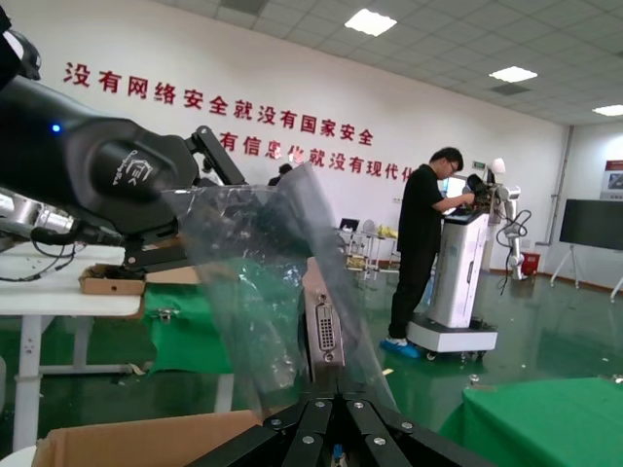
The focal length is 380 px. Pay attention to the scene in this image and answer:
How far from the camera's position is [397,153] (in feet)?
23.079

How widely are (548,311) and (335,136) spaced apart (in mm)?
4184

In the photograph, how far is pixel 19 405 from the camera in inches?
45.14

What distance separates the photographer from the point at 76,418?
66.20 inches

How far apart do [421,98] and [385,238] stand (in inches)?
117.61

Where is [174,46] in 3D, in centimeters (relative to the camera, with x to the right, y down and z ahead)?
(-209.2, -286.4, 569.9)

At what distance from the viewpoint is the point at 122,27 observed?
543.5cm

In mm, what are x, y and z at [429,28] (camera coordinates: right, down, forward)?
(1586, -2833, 5162)

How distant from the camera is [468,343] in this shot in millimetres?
2884

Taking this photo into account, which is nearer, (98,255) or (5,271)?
(5,271)

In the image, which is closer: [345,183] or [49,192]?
[49,192]

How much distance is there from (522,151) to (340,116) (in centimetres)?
404.3

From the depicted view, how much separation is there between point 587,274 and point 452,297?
5259mm

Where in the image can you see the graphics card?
[321,336]

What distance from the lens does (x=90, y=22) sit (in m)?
5.299

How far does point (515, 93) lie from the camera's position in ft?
22.511

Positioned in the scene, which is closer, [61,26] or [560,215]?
[61,26]

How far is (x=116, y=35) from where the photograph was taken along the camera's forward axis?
542.4 centimetres
